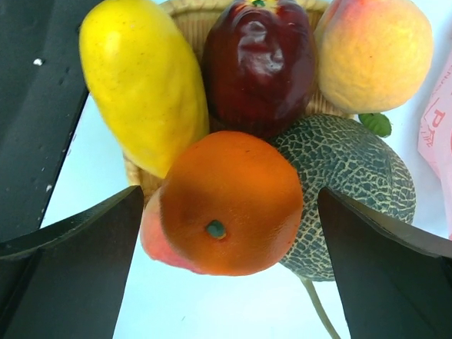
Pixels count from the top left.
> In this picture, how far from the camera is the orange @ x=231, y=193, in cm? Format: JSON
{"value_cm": 12.8}
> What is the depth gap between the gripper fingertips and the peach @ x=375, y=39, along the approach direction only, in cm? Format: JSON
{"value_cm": 7.3}
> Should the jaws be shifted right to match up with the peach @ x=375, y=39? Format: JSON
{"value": true}
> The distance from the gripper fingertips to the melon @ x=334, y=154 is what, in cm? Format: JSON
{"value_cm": 6.3}
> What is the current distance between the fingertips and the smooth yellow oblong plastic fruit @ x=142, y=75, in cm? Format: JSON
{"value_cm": 6.8}
